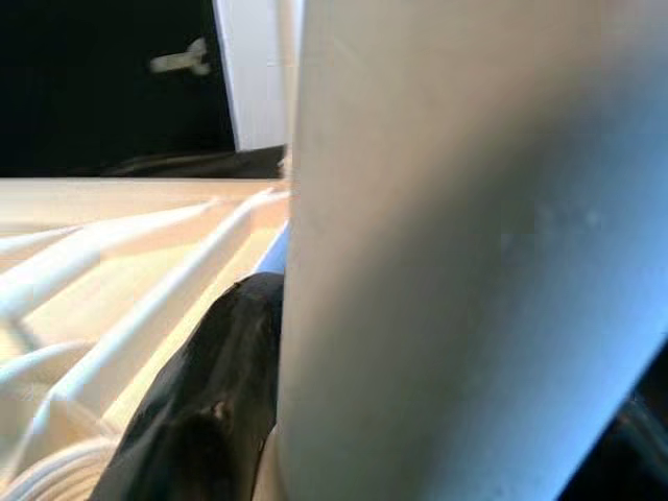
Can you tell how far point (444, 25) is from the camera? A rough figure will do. Measured from the camera, point (444, 25) is 0.05 m away.
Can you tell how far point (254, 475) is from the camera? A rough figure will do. Measured from the camera, point (254, 475) is 0.06 m away.
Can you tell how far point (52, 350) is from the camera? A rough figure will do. Measured from the camera, point (52, 350) is 0.23 m away.
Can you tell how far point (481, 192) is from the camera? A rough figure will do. Measured from the camera, point (481, 192) is 0.05 m away.
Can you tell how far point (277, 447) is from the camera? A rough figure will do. Measured from the camera, point (277, 447) is 0.07 m away.
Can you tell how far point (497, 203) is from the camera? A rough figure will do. Measured from the camera, point (497, 203) is 0.05 m away.
